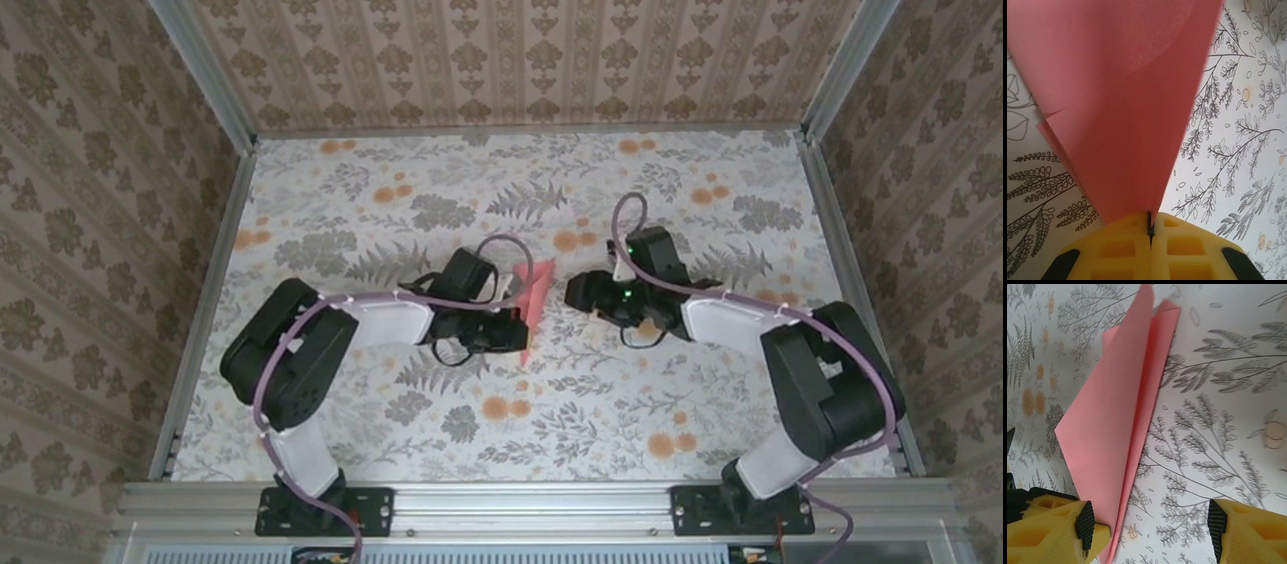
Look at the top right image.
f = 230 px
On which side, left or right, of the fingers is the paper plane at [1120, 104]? left
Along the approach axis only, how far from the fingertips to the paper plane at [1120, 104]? 0.6 in
